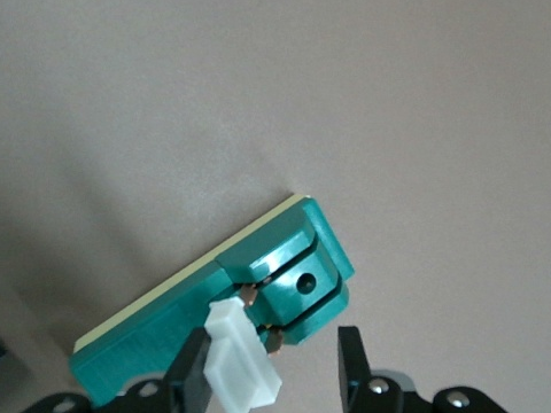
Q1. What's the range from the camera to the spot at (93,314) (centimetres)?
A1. 19.8

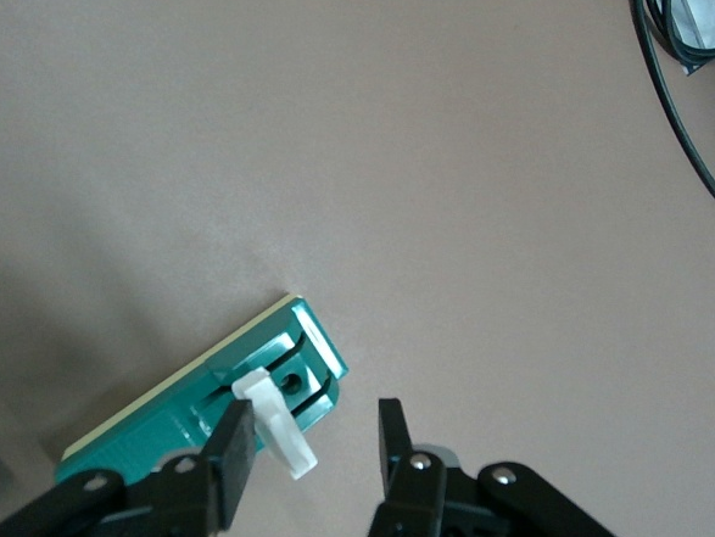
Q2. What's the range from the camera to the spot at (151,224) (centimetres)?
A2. 21.4

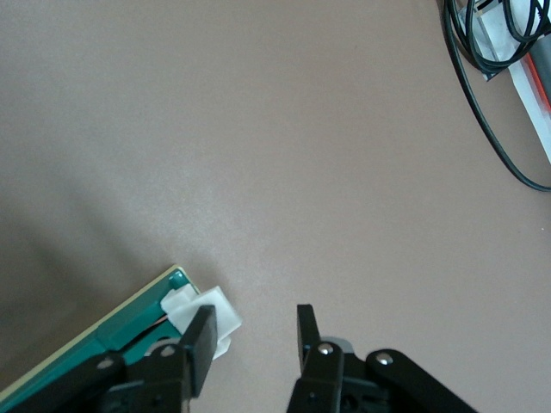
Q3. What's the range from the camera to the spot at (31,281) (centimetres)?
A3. 17.9

